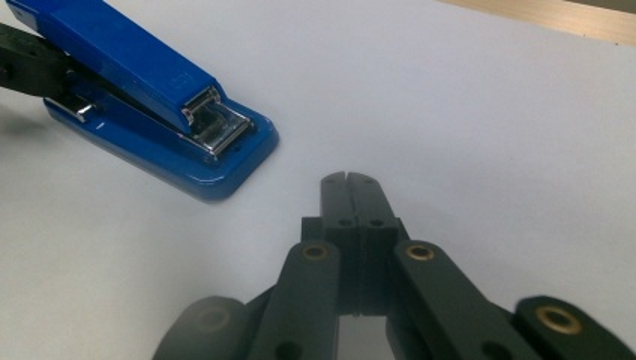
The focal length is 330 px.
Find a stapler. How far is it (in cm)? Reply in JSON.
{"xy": [122, 89], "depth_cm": 14.2}
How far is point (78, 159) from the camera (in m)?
0.16
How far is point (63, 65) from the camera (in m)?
0.16
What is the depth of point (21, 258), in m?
0.13
